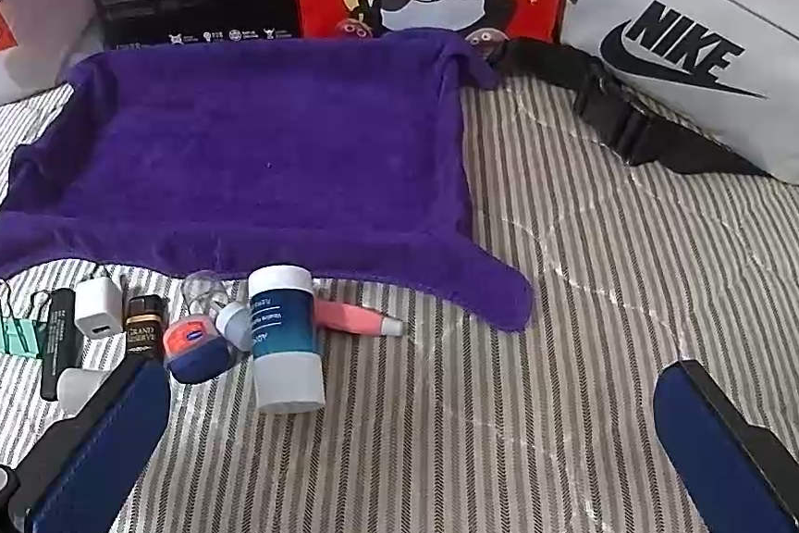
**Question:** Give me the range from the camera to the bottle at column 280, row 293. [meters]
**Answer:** 0.290 m from the camera.

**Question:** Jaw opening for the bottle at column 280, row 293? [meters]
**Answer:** My estimate is 0.033 m.

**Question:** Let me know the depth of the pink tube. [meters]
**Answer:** About 0.319 m.

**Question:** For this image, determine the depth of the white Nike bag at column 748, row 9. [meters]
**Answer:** That's 0.343 m.

